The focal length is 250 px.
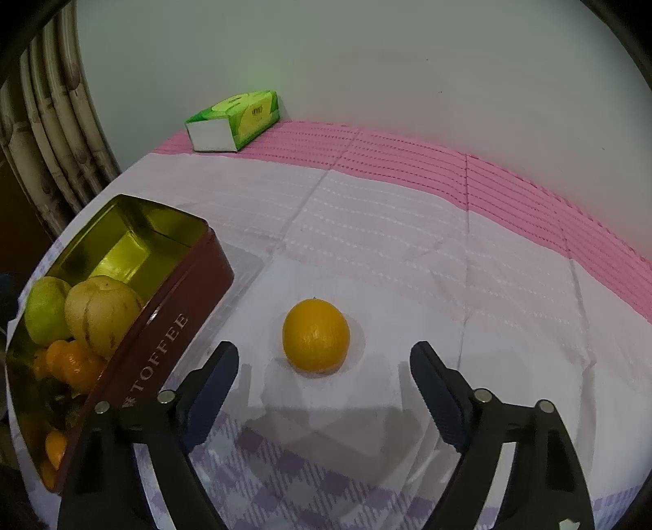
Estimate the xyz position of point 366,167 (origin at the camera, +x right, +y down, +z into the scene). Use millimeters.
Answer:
(48, -126, 266)

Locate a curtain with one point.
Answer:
(53,134)

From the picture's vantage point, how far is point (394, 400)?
125 millimetres

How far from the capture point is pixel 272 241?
200mm

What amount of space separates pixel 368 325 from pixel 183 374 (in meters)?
0.12

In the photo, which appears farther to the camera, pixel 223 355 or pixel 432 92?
pixel 432 92

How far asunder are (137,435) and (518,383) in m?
0.20

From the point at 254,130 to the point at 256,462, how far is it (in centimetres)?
40.0

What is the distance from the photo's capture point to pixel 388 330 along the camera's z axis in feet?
0.49

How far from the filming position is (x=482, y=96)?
216mm

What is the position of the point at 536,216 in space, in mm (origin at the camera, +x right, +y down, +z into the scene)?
(255, -73, 216)

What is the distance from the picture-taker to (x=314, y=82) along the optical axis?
0.30 metres

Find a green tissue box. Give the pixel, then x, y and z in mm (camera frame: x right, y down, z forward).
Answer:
(234, 118), at (-122, -217, 278)

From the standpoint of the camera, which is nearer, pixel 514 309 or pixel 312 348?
pixel 312 348

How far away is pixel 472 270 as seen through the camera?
0.18m

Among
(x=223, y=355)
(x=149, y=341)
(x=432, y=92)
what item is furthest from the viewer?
(x=432, y=92)

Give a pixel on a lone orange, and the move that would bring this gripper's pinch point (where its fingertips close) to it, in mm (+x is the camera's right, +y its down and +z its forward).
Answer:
[316, 336], offset (-5, -8, -10)

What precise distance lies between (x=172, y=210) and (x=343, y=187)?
16.2 centimetres

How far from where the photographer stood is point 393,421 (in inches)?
4.63

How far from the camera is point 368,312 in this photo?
0.521 ft
